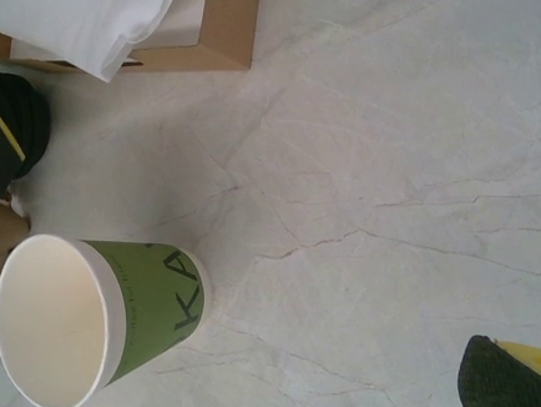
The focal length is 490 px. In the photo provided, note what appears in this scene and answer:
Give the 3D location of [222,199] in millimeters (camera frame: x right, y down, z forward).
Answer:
(-32, -3, 320)

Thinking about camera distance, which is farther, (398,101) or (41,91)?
(41,91)

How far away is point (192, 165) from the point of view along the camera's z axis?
331 mm

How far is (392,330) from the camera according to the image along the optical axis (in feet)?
0.895

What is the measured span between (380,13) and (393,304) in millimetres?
159

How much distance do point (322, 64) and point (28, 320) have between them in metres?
0.225

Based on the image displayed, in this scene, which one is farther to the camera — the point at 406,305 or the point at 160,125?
the point at 160,125

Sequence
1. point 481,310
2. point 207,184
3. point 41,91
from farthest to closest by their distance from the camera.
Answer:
point 41,91, point 207,184, point 481,310

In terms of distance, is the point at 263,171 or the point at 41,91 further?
the point at 41,91

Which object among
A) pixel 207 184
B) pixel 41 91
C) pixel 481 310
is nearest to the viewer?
pixel 481 310

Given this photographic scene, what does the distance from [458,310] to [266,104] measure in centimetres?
15.7

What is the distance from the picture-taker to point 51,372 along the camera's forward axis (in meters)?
0.258

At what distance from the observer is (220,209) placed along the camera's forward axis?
321mm

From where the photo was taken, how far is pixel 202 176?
1.074 feet

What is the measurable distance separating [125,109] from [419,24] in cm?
21.1

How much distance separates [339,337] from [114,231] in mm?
184

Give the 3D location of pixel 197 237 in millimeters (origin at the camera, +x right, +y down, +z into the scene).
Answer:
(-49, 23, 329)

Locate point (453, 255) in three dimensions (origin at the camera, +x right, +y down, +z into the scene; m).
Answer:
(0.091, 0.026, 0.260)

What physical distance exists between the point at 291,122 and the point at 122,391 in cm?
23.3

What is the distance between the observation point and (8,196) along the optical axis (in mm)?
413

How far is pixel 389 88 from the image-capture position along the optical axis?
273 mm

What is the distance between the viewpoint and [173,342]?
28.9 cm

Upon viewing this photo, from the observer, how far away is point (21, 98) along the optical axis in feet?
1.213
